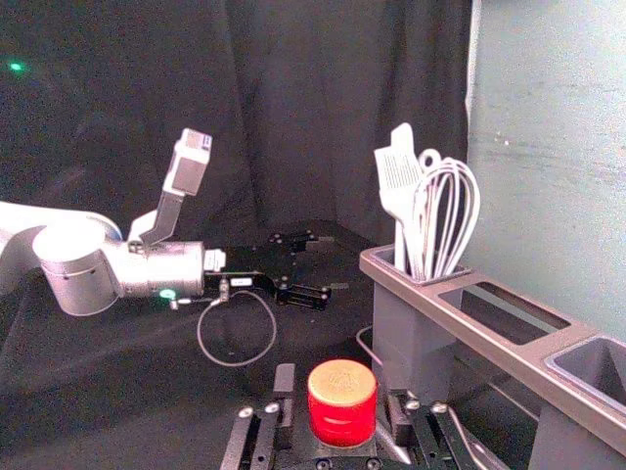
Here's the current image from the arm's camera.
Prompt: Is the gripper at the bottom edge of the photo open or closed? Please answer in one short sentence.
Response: The gripper's fingers are open, with space between them.

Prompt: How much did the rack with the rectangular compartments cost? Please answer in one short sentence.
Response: The price of the rack cannot be determined from the photo.

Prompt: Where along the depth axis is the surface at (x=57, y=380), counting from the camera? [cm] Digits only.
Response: 41.2

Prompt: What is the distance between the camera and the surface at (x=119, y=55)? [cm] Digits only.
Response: 67.8

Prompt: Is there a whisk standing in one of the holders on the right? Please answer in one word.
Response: Yes

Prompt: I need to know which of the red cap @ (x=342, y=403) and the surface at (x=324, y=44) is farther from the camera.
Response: surface at (x=324, y=44)

